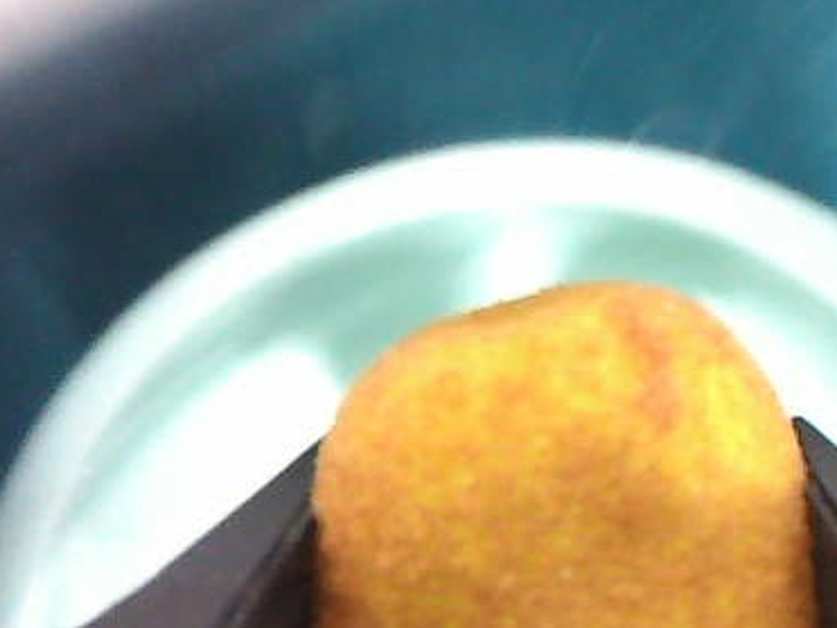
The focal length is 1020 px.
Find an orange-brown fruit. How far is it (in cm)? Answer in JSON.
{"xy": [560, 511], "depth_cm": 8.6}
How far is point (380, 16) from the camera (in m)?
0.162
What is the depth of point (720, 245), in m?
0.170
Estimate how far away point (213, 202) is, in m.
0.163
